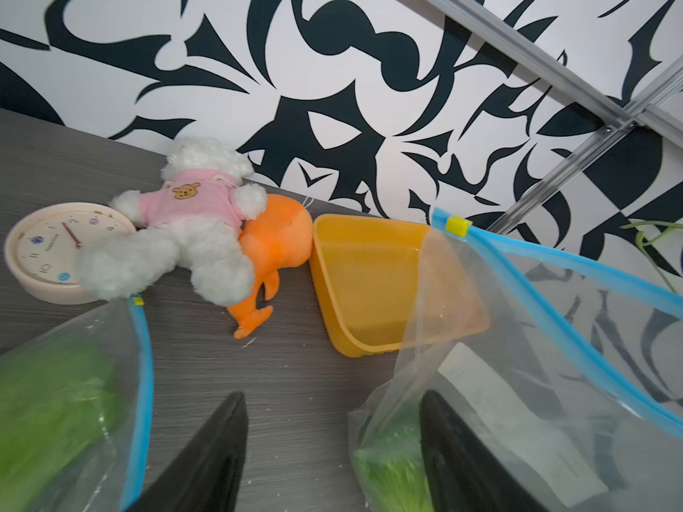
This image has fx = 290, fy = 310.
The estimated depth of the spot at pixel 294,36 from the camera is 42.7 centimetres.
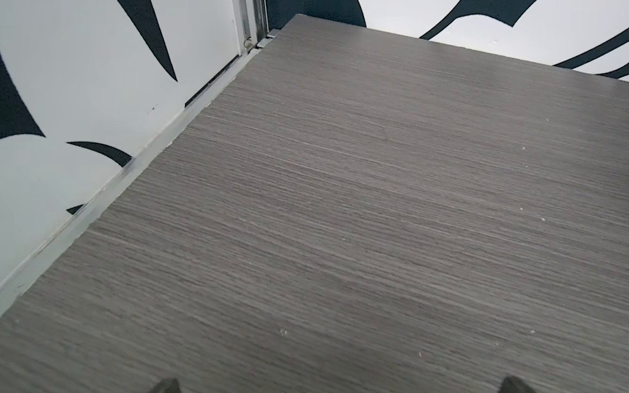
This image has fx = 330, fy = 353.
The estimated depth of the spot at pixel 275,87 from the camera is 31.3 centimetres.
